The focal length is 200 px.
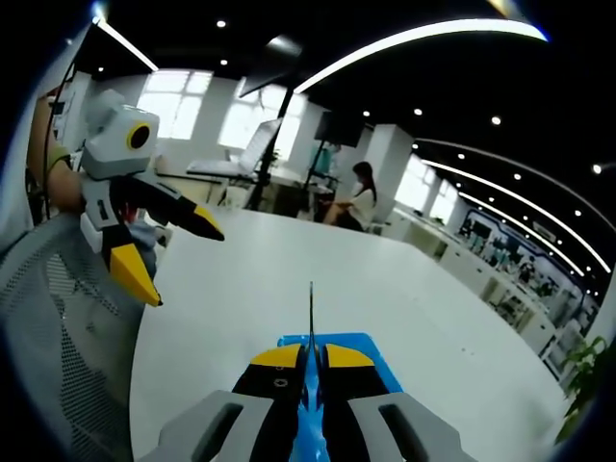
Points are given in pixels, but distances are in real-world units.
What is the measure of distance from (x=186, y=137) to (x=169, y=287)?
13.850 feet

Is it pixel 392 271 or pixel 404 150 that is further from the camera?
pixel 404 150

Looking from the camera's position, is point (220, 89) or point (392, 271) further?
point (220, 89)

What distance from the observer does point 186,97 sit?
2.628m

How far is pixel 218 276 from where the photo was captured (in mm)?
327

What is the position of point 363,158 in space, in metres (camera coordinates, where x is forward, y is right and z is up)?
(4.386, 1.261, 2.111)

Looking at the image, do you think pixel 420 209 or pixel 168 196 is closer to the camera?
pixel 168 196

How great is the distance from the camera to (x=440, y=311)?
47.5 centimetres

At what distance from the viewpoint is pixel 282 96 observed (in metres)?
3.349

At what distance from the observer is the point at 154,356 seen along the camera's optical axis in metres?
0.153

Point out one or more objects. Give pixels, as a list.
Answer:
- tweezers [310,308]

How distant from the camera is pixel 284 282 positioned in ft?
1.256

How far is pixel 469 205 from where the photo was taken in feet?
16.745

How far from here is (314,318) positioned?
0.319 metres

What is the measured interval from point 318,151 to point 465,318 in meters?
1.695

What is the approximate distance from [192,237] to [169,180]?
12.811 ft

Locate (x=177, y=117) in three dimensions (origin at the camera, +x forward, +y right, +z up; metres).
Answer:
(2.767, -2.623, 2.562)

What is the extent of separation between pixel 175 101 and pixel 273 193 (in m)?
3.046
